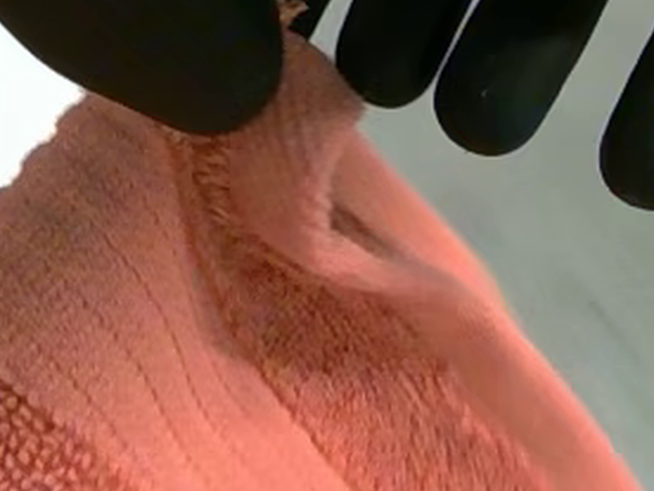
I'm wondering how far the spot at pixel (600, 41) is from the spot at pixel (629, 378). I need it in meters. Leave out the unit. 0.222
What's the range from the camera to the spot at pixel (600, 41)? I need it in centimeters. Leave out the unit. 61.2
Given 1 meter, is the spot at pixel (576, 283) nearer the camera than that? yes
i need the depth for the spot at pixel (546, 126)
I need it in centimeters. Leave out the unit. 61.8
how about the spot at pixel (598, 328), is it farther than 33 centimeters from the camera yes
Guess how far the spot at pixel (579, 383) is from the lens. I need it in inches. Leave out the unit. 22.8
